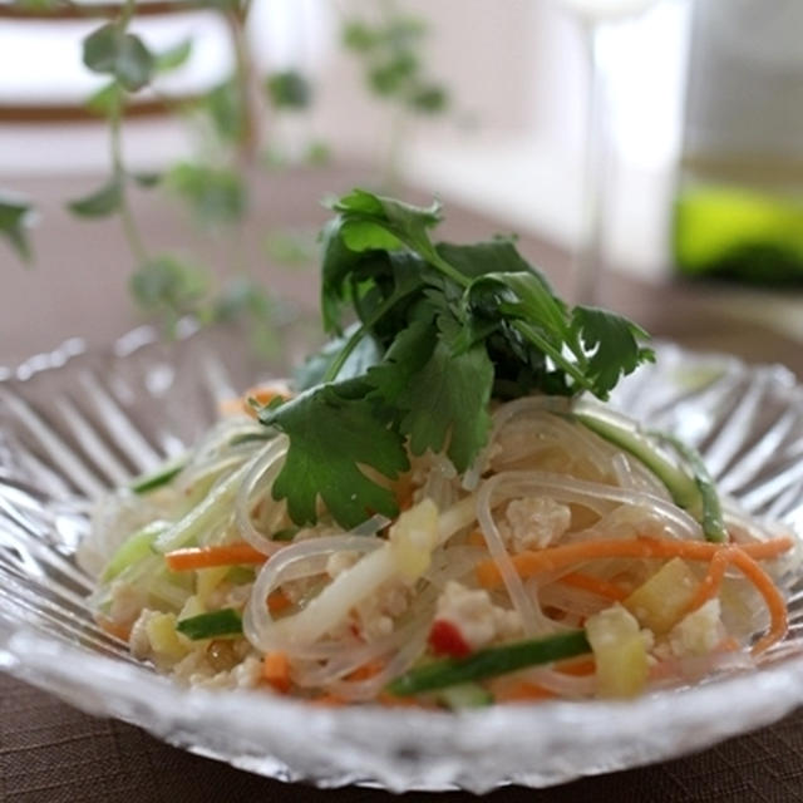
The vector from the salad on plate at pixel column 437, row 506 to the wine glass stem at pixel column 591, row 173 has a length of 0.277 m.
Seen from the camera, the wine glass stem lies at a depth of 0.623 m.
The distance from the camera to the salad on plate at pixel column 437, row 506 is 0.364 m.
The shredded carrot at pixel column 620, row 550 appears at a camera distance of 0.362 m.
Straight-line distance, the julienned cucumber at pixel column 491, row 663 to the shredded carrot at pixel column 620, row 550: 0.038 m.
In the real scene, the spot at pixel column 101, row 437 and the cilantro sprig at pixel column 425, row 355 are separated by 0.130 m, point to point.
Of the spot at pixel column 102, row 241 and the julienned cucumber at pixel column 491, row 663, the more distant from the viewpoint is the spot at pixel column 102, row 241.
